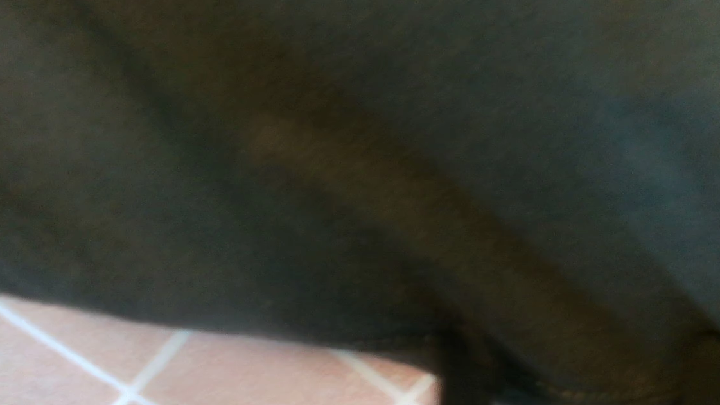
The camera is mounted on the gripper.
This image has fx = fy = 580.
1. Could you estimate how far pixel (557, 382) is from the camera? In centimetres, please.
Looking through the camera, pixel (557, 382) is about 12.3 cm away.
2. Pixel (500, 265) is how far from the camera? In centimetres, please.
The depth of pixel (500, 265) is 11.8 cm.
3. How far into the scene is pixel (634, 13), counting from the camera? In centimetres, please.
From the lens, pixel (634, 13) is about 9.8 cm away.
4. Could you estimate how far pixel (405, 19) is from the camera? In centimetres, please.
In this image, the depth of pixel (405, 19) is roughly 10.3 cm.
